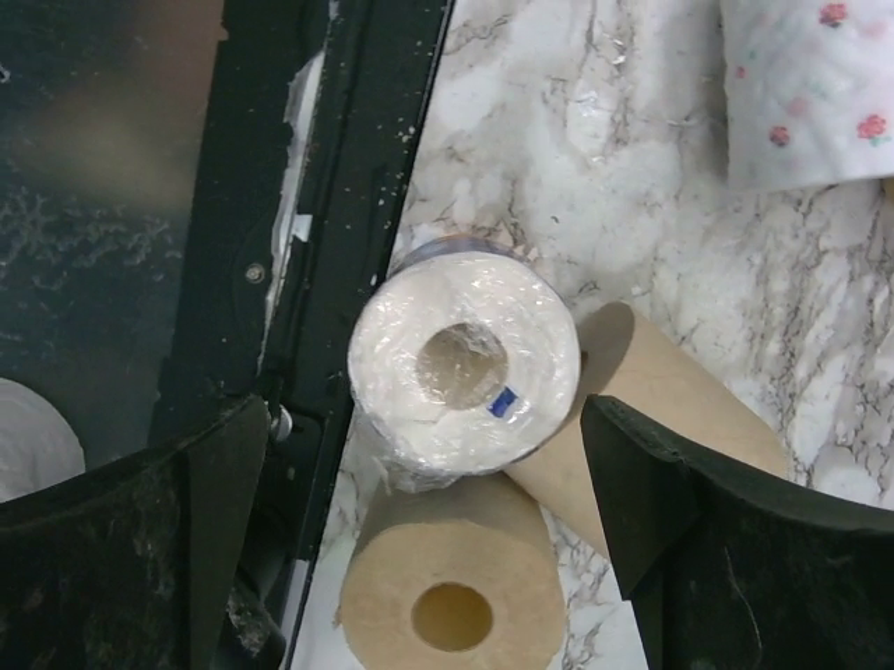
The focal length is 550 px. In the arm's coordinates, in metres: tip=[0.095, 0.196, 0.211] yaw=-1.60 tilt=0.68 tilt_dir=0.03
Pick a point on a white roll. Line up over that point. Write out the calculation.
White roll: pixel (464, 359)
Spot straight below the gripper: (440, 335)
Error right in the image ≈ 0.010 m
Error up in the image ≈ -0.011 m
Image right, in the arm's axes = (cos(yaw), sin(yaw)) = (cos(-1.60), sin(-1.60)) = (-0.029, -1.000)
Image up, in the arm's axes = (-sin(yaw), cos(yaw)) = (1.000, -0.029)
Move = error right * image right + error up * image up = 0.010 * (-0.029, -1.000) + (-0.011) * (1.000, -0.029) = (-0.011, -0.010) m
Target = tip + move = (0.095, 0.196) + (-0.011, -0.010) = (0.084, 0.186) m
Length of the move = sqrt((-0.011)^2 + (-0.010)^2) = 0.015 m
Lined up already (within 0.02 m)? 0.015 < 0.02, so yes
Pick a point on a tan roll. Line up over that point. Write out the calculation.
Tan roll: pixel (467, 545)
Spot straight below the gripper: (440, 335)
Error right in the image ≈ 0.013 m
Error up in the image ≈ -0.103 m
Image right, in the arm's axes = (cos(yaw), sin(yaw)) = (cos(-1.60), sin(-1.60)) = (-0.029, -1.000)
Image up, in the arm's axes = (-sin(yaw), cos(yaw)) = (1.000, -0.029)
Move = error right * image right + error up * image up = 0.013 * (-0.029, -1.000) + (-0.103) * (1.000, -0.029) = (-0.103, -0.010) m
Target = tip + move = (0.095, 0.196) + (-0.103, -0.010) = (-0.008, 0.186) m
Length of the move = sqrt((-0.103)^2 + (-0.010)^2) = 0.103 m
Lined up already (within 0.02 m)? 0.103 >= 0.02, so no
